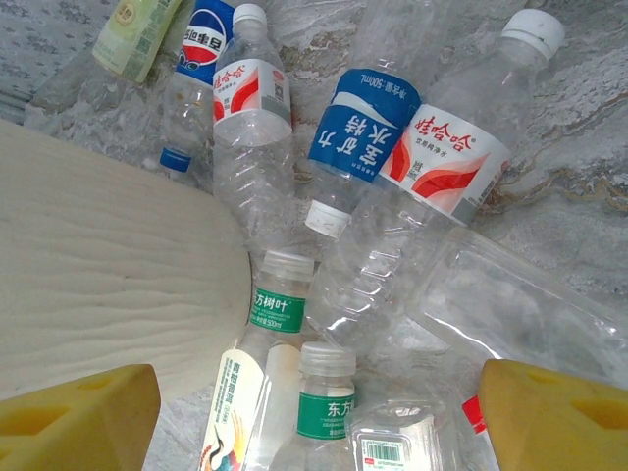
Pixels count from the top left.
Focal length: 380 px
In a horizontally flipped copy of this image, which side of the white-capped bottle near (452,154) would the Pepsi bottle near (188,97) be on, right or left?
right
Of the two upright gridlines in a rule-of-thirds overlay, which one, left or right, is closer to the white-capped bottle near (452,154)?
right
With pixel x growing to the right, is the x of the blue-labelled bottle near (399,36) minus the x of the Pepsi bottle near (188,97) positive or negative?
positive
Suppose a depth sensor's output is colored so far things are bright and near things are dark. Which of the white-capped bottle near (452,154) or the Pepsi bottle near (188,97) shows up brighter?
the Pepsi bottle
